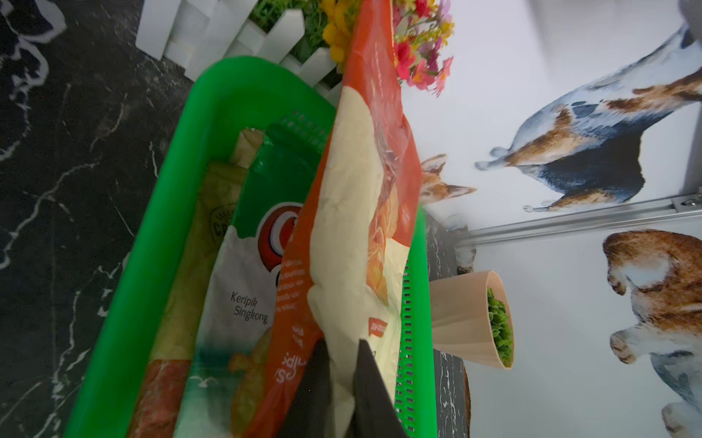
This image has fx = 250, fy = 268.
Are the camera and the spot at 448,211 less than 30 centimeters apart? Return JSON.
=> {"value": false}
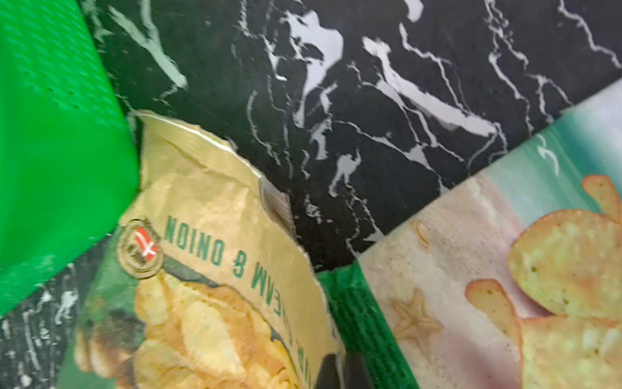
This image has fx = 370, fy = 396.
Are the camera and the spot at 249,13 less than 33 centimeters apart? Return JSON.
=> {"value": true}
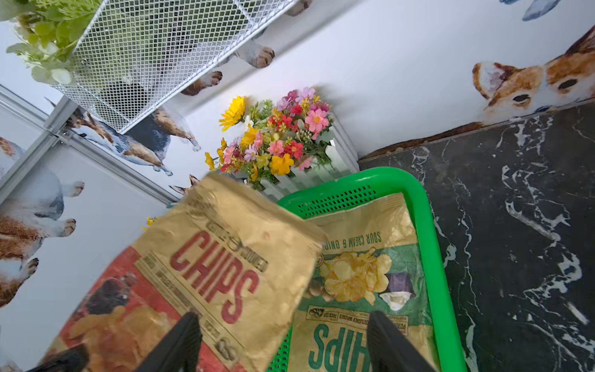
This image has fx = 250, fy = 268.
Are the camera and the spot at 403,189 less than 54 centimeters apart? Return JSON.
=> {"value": true}
